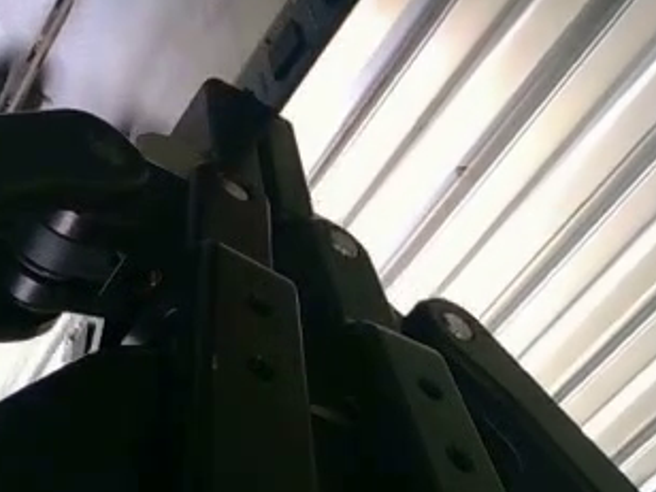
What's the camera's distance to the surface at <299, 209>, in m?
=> 0.128m
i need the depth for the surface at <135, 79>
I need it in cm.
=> 20.5cm
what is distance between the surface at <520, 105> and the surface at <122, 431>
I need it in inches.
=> 7.2in
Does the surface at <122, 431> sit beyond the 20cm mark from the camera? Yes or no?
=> No
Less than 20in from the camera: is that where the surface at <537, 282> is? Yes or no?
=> Yes
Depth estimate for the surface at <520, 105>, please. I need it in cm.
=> 23.6cm
